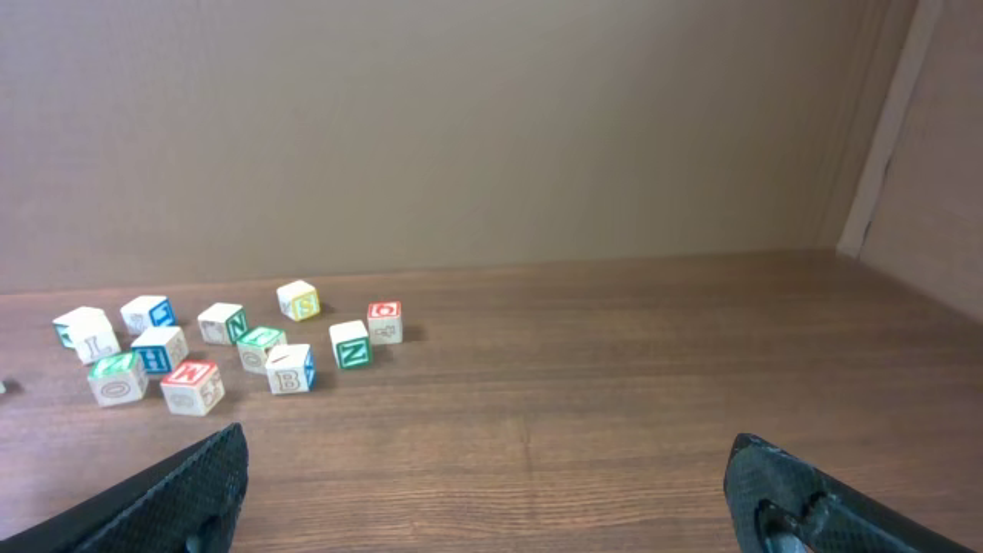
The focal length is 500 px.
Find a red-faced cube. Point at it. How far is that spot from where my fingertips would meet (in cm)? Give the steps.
Where the fingertips would meet: pixel (485, 458), depth ≈ 9.5 cm
Red-faced cube: pixel (192, 389), depth ≈ 38.1 cm
Ahead = object depth - fingertip depth = 38.1 - 9.5 = 28.6 cm
Right of the fingertips ≈ -22.6 cm
Down from the fingertips ≈ 5.3 cm
Total distance = sqrt(ahead^2 + right^2 + down^2) = sqrt(28.6^2 + (-22.6)^2 + 5.3^2) = 36.8 cm
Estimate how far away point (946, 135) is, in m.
0.532
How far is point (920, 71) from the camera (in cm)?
55.8
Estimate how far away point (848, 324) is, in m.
0.493
